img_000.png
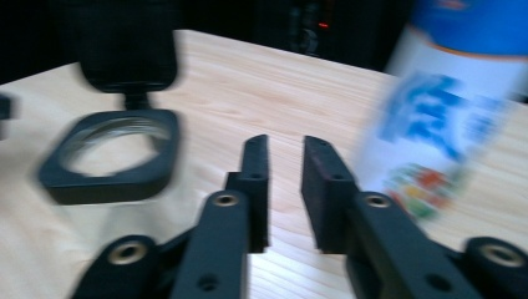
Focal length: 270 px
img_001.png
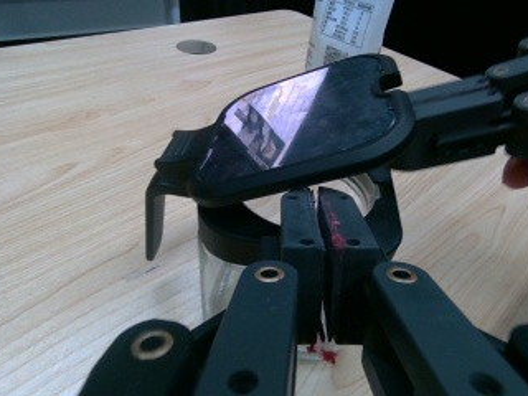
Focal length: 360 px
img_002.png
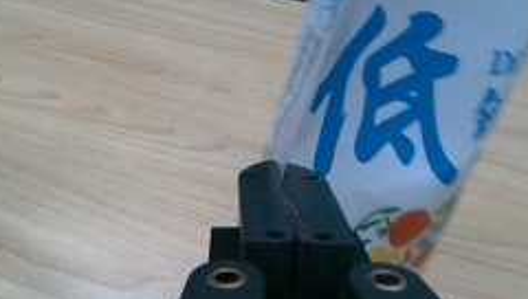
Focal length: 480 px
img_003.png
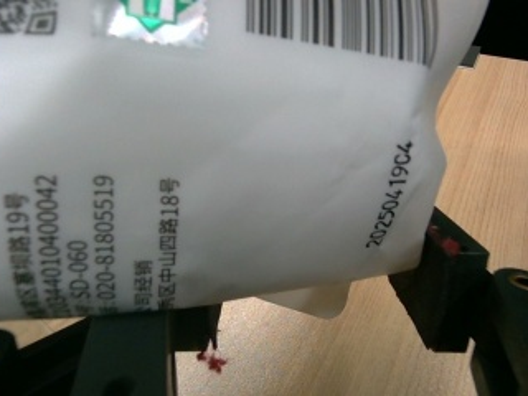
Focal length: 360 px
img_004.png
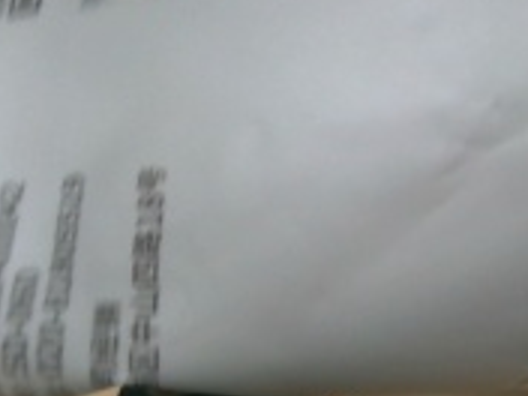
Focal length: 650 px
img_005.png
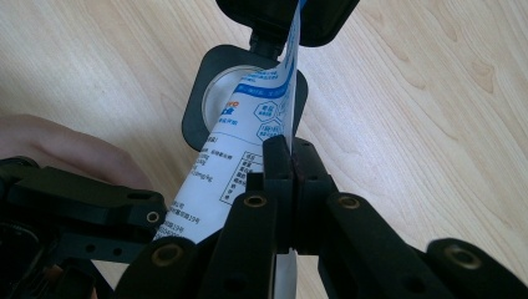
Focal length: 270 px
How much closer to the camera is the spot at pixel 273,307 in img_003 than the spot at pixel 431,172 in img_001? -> 139mm.
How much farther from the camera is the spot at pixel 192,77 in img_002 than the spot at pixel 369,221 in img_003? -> 270mm.
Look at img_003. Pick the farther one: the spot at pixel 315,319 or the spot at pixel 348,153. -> The spot at pixel 315,319.
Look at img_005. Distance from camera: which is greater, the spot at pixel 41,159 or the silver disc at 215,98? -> The silver disc at 215,98.
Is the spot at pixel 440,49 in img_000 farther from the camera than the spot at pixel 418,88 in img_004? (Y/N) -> Y.
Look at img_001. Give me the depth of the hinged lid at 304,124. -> 122mm.
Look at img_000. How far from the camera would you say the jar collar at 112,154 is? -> 279mm.
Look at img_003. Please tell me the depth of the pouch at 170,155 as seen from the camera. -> 52mm.
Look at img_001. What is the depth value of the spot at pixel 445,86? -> 125mm.
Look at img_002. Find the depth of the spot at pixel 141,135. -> 278mm.
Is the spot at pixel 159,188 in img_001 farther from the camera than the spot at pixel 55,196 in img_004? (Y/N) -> Y.
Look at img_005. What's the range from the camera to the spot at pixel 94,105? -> 245mm.
